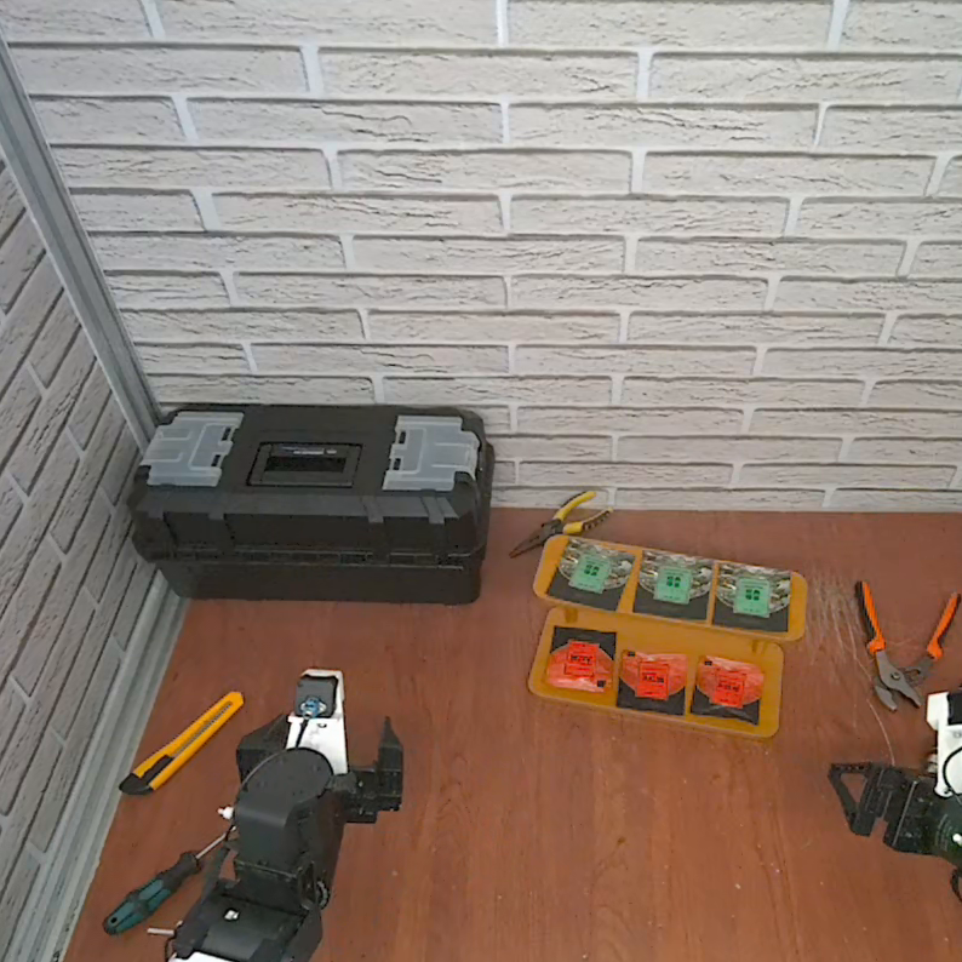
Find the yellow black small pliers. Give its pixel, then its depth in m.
(568, 519), 1.220 m
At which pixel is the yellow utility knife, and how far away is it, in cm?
(206, 729), 99.8 cm
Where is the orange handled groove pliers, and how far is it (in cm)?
(893, 683), 104.4 cm
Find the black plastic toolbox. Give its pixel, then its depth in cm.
(339, 503), 100.9 cm
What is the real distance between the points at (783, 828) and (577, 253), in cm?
66.8
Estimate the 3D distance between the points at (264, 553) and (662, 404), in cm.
52.8
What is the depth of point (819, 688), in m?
1.052
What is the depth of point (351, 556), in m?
1.027
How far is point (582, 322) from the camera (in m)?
1.043
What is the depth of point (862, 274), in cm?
99.7
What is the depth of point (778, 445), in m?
1.185
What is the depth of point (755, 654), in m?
1.076
